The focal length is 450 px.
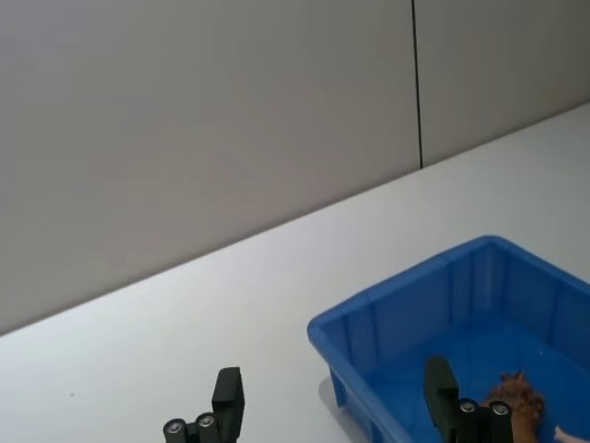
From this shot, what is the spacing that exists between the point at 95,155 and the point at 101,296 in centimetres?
15.7

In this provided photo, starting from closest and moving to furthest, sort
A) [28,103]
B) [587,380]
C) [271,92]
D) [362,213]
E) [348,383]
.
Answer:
[348,383]
[587,380]
[28,103]
[271,92]
[362,213]

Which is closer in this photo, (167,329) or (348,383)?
(348,383)

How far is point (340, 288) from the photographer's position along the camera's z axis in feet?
1.435

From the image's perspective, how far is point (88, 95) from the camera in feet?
1.393

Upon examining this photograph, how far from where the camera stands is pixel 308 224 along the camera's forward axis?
0.550 metres

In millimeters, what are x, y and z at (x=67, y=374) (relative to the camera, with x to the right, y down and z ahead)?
(-198, 133, 390)

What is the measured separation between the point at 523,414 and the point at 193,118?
39.6 cm

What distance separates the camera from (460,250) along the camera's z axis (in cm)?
33.7

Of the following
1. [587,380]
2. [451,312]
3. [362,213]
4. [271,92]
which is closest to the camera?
[587,380]

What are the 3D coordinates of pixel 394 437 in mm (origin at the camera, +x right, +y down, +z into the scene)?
(49, 107, 216)

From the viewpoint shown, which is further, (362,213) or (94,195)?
(362,213)

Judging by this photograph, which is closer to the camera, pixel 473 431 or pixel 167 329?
pixel 473 431

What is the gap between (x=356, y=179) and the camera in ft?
1.973

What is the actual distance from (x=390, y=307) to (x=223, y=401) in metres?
0.179

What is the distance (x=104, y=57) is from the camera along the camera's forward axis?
42.0cm

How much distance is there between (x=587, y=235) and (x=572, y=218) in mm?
34

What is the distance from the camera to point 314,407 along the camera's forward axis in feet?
1.065

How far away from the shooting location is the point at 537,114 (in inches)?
27.84

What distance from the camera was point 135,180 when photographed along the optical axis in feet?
1.545

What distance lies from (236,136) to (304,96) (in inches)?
3.69

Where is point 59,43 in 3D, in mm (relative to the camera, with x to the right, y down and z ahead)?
(-209, -158, 402)

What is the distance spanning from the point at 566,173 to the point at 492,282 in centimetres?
29.5
